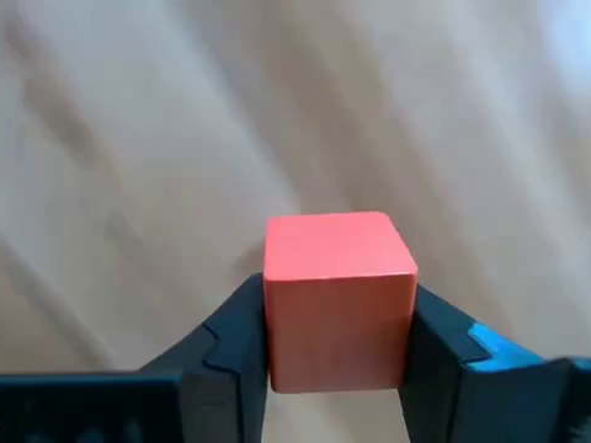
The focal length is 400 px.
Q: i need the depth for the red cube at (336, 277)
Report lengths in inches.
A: approx. 3 inches
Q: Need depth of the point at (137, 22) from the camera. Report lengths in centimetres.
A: approx. 13 centimetres
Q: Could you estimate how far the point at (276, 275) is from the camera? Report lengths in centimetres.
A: approx. 8 centimetres
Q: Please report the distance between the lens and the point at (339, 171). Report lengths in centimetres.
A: approx. 15 centimetres
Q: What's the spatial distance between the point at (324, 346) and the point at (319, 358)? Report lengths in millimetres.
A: approx. 3 millimetres
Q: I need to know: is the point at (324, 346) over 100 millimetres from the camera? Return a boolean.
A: false
